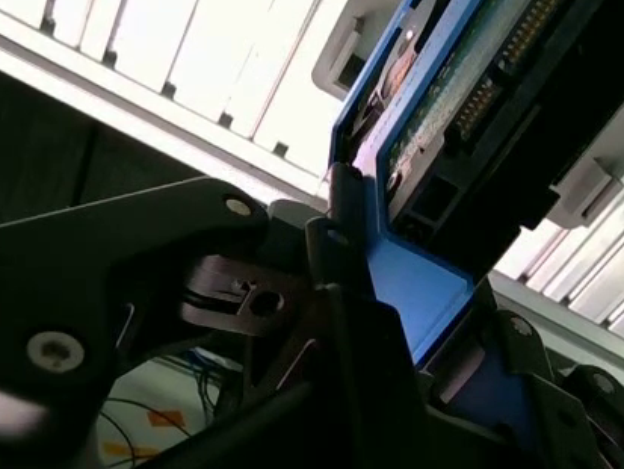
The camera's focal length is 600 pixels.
Q: What's the camera's distance to the spot at [101, 44]? Roughly is fine.
A: 386mm
Q: What's the distance to the spot at [330, 24] from the camera position? Roughly is fine.
A: 366mm
Q: So how far away from us is the spot at [257, 197] in this picture? Roughly is fine.
A: 421mm
